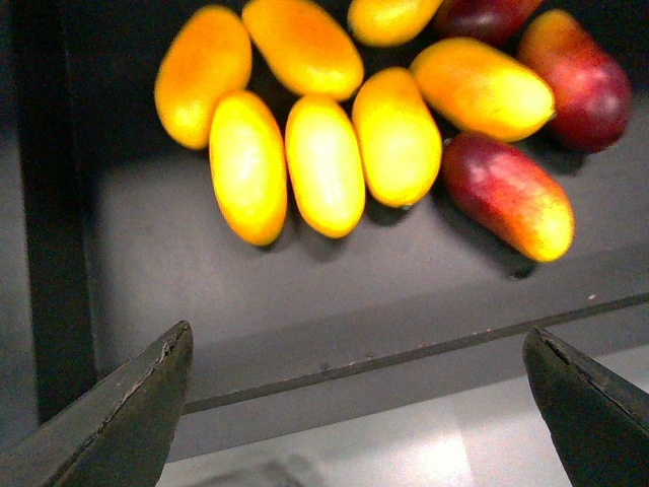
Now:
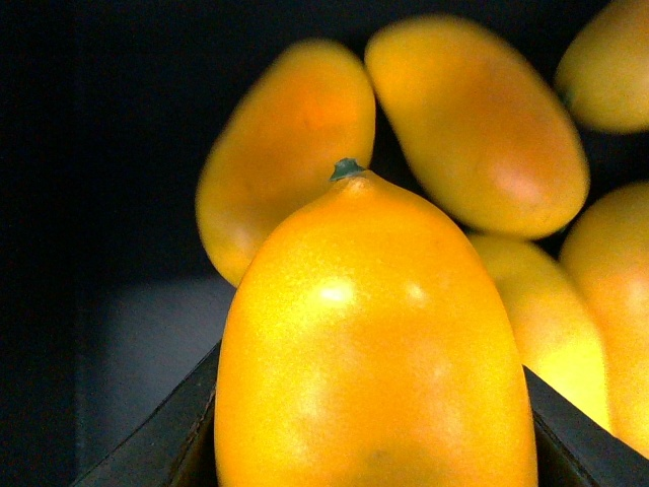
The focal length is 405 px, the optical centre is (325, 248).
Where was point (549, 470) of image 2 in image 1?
on the gripper
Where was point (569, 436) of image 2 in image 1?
on the gripper
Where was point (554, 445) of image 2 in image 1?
on the gripper
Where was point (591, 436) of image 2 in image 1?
on the gripper
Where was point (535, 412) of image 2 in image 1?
on the gripper
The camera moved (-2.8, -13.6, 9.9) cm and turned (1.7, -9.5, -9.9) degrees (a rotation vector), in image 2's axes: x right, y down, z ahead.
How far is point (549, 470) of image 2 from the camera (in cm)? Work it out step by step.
Match in image 1: it moves with the camera, so can't triangulate
Depth ≈ 7.0 cm
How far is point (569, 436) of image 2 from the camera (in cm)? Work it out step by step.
Match in image 1: it moves with the camera, so can't triangulate
Depth ≈ 6.9 cm
